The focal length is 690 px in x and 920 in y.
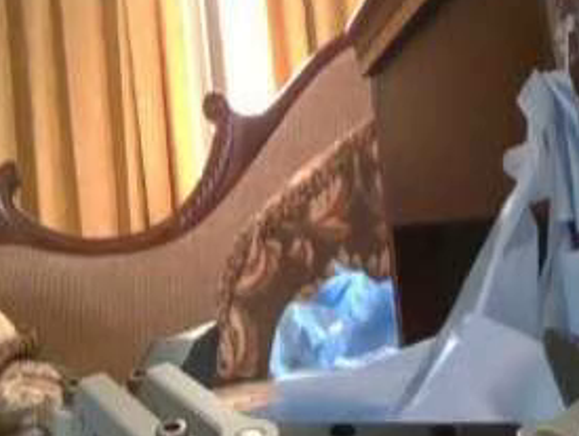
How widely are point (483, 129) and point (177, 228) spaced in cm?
156.5

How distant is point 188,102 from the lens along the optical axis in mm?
2487

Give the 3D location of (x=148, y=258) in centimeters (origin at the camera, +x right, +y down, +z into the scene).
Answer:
(-37.4, 7.5, 188.9)

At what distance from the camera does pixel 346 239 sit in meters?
1.644

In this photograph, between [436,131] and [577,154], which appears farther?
[436,131]

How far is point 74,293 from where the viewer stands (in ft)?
5.995

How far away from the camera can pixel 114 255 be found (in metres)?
1.885

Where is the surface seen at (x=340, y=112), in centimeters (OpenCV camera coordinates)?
(15.0, -23.3, 198.2)

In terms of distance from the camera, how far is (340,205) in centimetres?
168.1

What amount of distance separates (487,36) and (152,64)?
2.188 metres

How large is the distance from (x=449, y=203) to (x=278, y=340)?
35.49 inches

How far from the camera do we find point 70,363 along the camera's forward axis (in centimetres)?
175.2

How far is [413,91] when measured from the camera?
0.579m

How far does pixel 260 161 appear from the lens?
1982 millimetres

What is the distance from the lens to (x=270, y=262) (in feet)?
5.306

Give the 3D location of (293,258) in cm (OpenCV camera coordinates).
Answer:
(1.3, 6.6, 161.9)

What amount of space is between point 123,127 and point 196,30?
375mm

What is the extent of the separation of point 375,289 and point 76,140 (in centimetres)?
143.2

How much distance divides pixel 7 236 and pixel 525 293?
1788 millimetres
